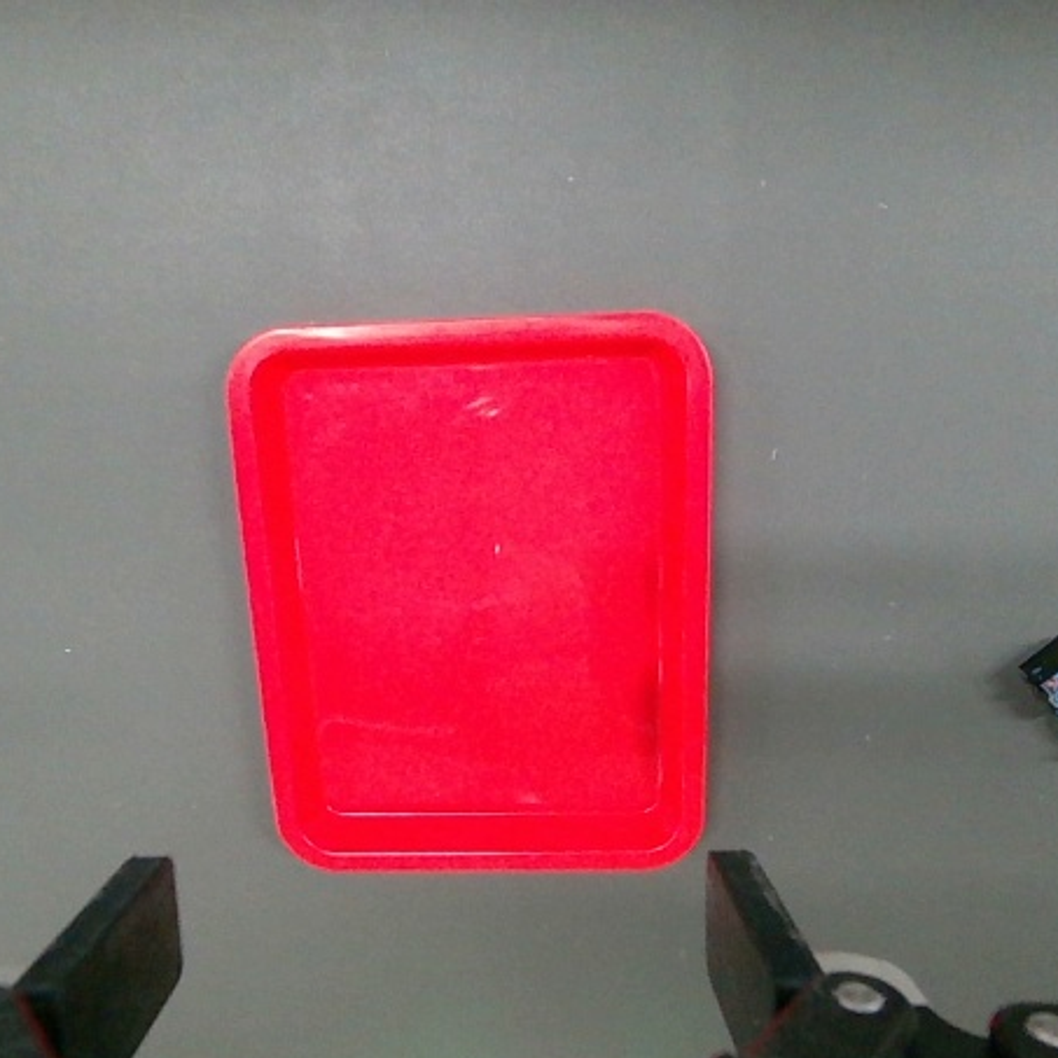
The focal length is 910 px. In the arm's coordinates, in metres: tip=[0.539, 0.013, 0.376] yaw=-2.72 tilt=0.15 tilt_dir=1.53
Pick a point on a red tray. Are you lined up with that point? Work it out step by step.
Red tray: pixel (477, 491)
Spot straight below the gripper: (528, 532)
Offset right in the picture ≈ -0.029 m
Offset up in the picture ≈ 0.024 m
Picture right, in the arm's axes = (cos(yaw), sin(yaw)) = (cos(-2.72), sin(-2.72)) = (-0.912, -0.409)
Picture up, in the arm's axes = (-sin(yaw), cos(yaw)) = (0.409, -0.912)
Move = offset right · picture right + offset up · picture up = -0.029 · (-0.912, -0.409) + 0.024 · (0.409, -0.912) = (0.036, -0.010) m
Target = tip + move = (0.539, 0.013) + (0.036, -0.010) = (0.575, 0.003) m
Distance to move = √(0.036² + (-0.010)²) = 0.037 m
Lined up (within 0.02 m)? 0.037 ≥ 0.02, so no
